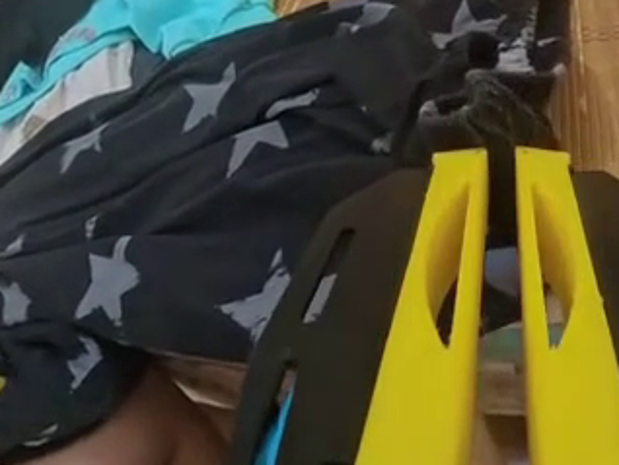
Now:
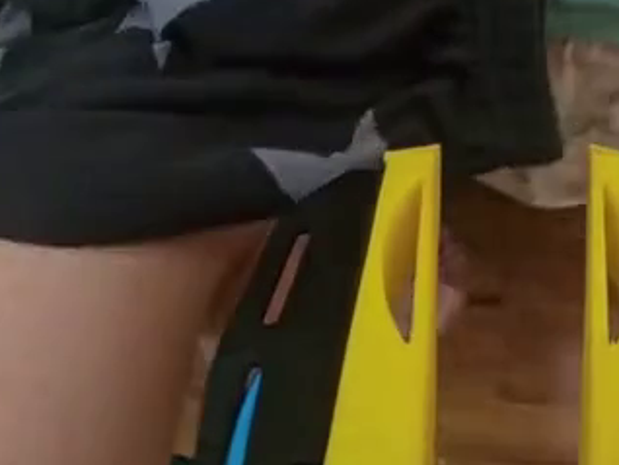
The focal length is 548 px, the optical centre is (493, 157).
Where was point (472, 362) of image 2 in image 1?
out of view
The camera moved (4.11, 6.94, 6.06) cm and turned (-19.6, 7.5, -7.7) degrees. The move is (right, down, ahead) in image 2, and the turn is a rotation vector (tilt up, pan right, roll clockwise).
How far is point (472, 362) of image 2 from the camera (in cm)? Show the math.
In image 1: out of view, so can't triangulate
Estimated depth ≈ 62.6 cm
